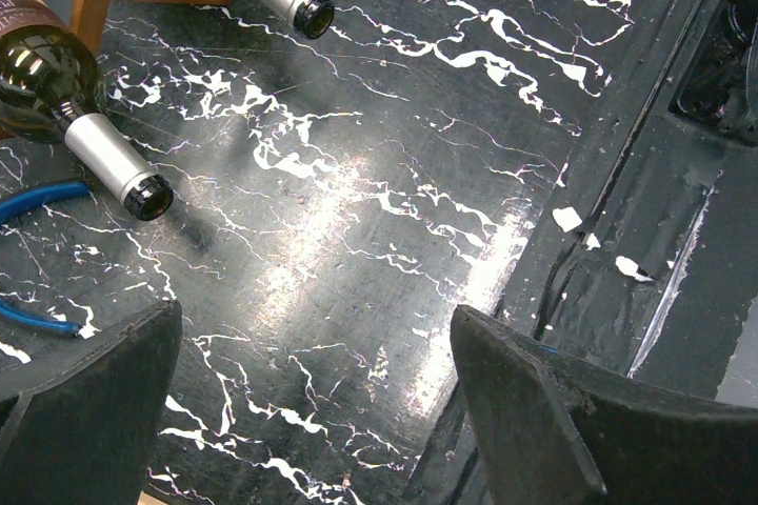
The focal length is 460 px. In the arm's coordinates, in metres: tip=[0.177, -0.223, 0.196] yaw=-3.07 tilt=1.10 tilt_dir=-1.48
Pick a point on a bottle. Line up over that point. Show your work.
Bottle: pixel (21, 60)
Spot straight below the gripper: (323, 337)
Gap right in the image: about -0.175 m
Gap up in the image: about 0.153 m
Image right, in the arm's axes = (cos(yaw), sin(yaw)) = (cos(-3.07), sin(-3.07)) = (-0.997, -0.072)
Image up, in the arm's axes = (-sin(yaw), cos(yaw)) = (0.072, -0.997)
Move = gap right * image right + gap up * image up = -0.175 * (-0.997, -0.072) + 0.153 * (0.072, -0.997) = (0.185, -0.140) m
Target = tip + move = (0.177, -0.223) + (0.185, -0.140) = (0.362, -0.363) m
Length of the move = sqrt(0.185^2 + (-0.140)^2) = 0.232 m
Lined up already (within 0.02 m)? 0.232 >= 0.02, so no
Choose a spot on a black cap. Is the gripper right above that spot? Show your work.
Black cap: pixel (147, 199)
Spot straight below the gripper: (323, 337)
Gap right in the image: about -0.100 m
Gap up in the image: about 0.073 m
Image right, in the arm's axes = (cos(yaw), sin(yaw)) = (cos(-3.07), sin(-3.07)) = (-0.997, -0.072)
Image up, in the arm's axes = (-sin(yaw), cos(yaw)) = (0.072, -0.997)
Move = gap right * image right + gap up * image up = -0.100 * (-0.997, -0.072) + 0.073 * (0.072, -0.997) = (0.105, -0.066) m
Target = tip + move = (0.177, -0.223) + (0.105, -0.066) = (0.282, -0.289) m
Length of the move = sqrt(0.105^2 + (-0.066)^2) = 0.124 m
Lined up (within 0.02 m)? 0.124 >= 0.02, so no
